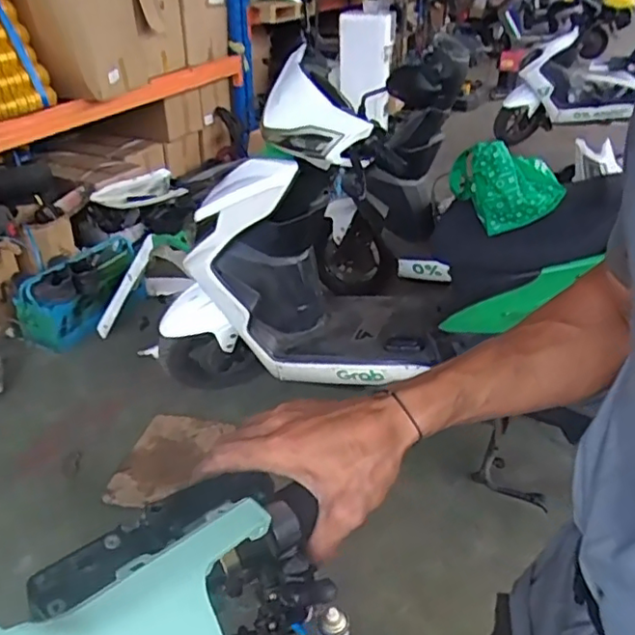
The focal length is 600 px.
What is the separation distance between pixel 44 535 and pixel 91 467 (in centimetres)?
25.6

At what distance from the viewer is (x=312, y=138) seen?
1.474 m

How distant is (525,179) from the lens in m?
1.383

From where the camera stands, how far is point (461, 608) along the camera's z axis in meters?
1.519

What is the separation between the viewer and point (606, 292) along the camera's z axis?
1.534ft

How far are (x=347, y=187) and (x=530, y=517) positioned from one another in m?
1.299

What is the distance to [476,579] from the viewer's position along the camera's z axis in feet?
5.140

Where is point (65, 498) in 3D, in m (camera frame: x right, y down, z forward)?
(-0.780, 0.559, 1.868)

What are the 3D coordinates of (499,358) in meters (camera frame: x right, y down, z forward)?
(0.135, 0.030, 0.447)

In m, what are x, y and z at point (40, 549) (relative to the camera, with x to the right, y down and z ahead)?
(-0.792, 0.663, 1.727)

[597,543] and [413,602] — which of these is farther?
[413,602]

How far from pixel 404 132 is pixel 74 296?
142.9cm

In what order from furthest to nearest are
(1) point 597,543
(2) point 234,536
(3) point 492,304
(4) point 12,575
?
(4) point 12,575 → (3) point 492,304 → (1) point 597,543 → (2) point 234,536

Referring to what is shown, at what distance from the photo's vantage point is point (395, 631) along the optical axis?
1463 mm

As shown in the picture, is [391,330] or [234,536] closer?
[234,536]

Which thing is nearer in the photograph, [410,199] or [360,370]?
[360,370]

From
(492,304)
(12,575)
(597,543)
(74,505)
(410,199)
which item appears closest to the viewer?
(597,543)

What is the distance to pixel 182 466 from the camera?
1927 mm

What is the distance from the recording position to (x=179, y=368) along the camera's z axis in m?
2.056

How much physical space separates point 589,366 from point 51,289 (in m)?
2.232

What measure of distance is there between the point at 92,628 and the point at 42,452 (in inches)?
75.55

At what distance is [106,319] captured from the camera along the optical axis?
2.519 meters

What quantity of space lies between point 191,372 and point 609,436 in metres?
1.804
